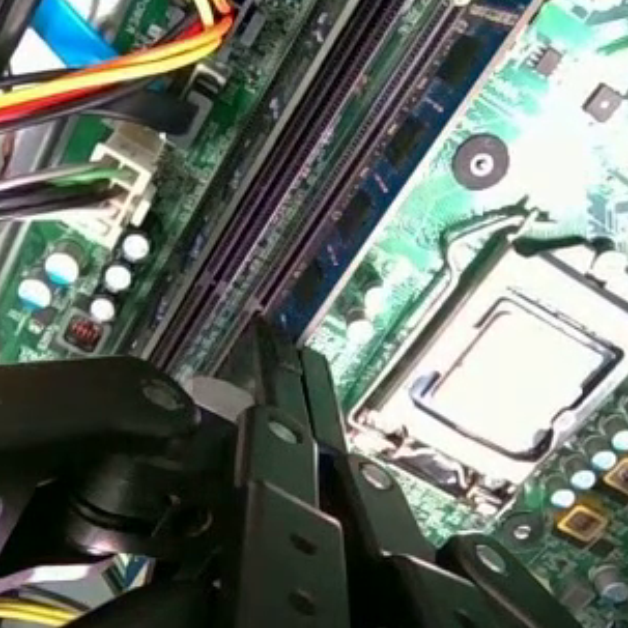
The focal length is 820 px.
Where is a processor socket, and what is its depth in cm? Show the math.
Pixel: (515, 355)
Endpoints: (415, 472), (601, 260)
Span in pixels = √((601 - 415)² + (472 - 260)²) = 282 px
Actual span ≈ 6.9 cm
Depth = focal length · actual span / span in pixels = 820 · 6.9 / 282 = 20.1 cm
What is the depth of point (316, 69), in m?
0.155
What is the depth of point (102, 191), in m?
0.159
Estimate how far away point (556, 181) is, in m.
0.177
